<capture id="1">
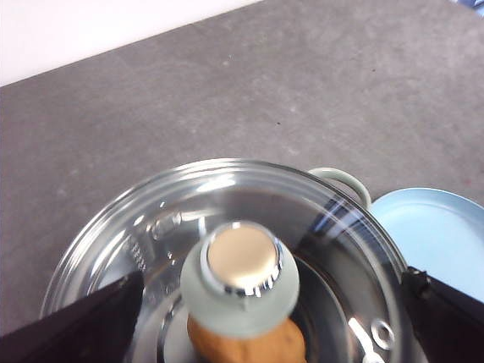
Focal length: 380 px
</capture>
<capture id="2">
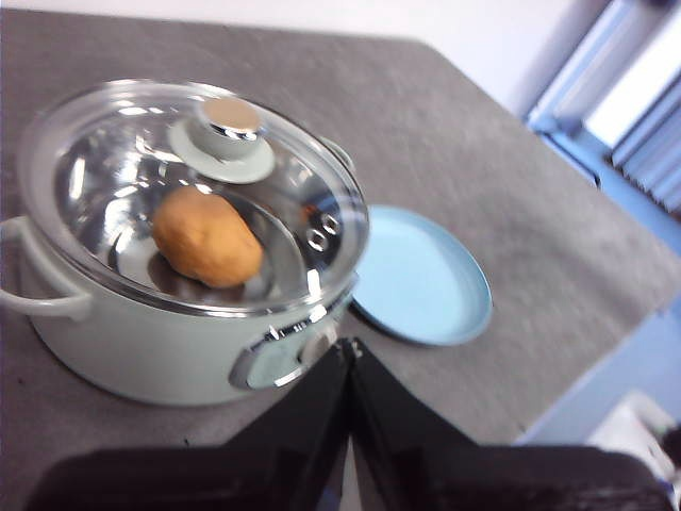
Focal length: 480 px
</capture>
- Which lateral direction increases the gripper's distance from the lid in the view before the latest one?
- Left
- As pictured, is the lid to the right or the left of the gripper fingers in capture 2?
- Left
